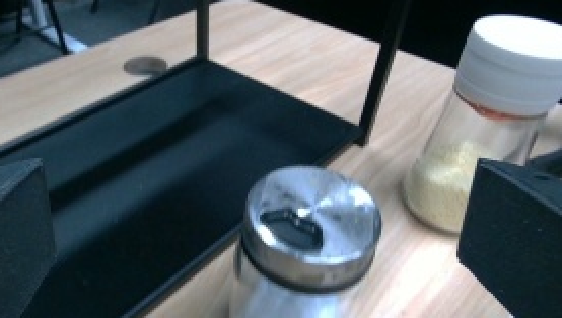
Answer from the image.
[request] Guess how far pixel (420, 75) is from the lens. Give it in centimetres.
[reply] 46.6
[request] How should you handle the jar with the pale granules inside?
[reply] Grip it gently around its body and keep it upright so that the granules don't spill.
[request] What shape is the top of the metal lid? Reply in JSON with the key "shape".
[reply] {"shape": "round"}
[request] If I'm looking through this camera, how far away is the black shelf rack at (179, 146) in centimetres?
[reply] 31.2
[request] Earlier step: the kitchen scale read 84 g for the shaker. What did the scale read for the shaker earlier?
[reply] The scale read 84 g for the shaker.
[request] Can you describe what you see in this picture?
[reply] Between two dark gripper fingers, a shaker with a shiny metal lid and a white-capped jar of pale granules stand on a wood-grain table beside a black rack.
